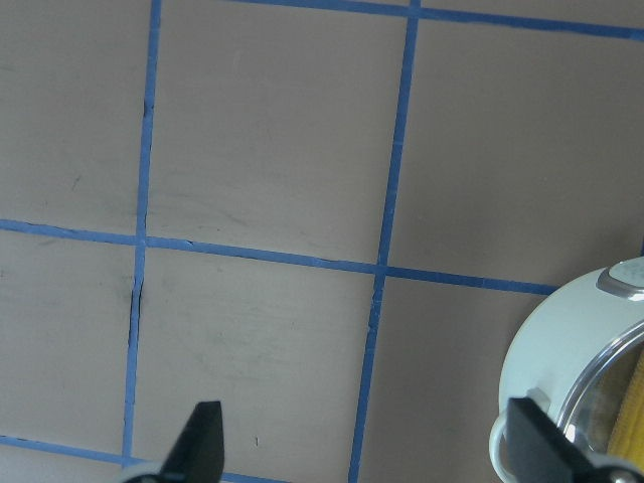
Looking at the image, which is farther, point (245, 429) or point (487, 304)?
point (245, 429)

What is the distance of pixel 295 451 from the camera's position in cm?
48.1

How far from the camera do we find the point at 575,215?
17.04 inches

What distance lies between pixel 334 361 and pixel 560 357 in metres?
0.208

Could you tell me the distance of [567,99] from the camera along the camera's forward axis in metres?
0.422

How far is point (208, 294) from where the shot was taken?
0.468m

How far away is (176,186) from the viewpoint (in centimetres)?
45.8

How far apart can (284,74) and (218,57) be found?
6.5cm

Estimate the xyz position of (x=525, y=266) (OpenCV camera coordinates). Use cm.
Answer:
(18.9, 2.4, 44.1)

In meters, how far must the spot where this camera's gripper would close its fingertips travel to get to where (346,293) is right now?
0.297

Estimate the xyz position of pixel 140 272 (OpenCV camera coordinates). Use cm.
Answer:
(-18.8, 3.2, 47.1)

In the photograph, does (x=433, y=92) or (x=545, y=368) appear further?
(x=433, y=92)

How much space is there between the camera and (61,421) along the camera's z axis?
1.633ft

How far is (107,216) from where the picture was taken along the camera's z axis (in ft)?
1.533

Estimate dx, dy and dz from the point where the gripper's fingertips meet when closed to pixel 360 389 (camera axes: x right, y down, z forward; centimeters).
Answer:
(2.3, 9.2, 30.7)

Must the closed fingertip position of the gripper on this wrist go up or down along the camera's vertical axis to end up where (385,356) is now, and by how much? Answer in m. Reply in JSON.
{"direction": "down", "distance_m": 0.057}

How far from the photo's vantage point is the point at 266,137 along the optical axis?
0.446 metres

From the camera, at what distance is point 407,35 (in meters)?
0.426

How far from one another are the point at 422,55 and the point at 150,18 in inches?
10.19

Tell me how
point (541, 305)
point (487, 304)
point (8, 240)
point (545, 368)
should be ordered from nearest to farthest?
point (545, 368)
point (541, 305)
point (487, 304)
point (8, 240)

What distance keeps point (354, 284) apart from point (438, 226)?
9.7 cm

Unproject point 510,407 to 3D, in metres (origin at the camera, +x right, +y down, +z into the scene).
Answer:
(0.056, 0.051, 0.142)

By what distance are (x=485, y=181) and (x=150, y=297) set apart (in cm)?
34.9

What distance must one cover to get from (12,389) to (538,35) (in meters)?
0.636

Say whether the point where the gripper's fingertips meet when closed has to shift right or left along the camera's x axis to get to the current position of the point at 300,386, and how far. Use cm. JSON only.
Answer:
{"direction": "left", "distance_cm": 3.8}

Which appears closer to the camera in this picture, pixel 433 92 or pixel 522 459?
pixel 522 459

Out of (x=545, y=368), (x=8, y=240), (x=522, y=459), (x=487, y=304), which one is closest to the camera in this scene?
(x=522, y=459)
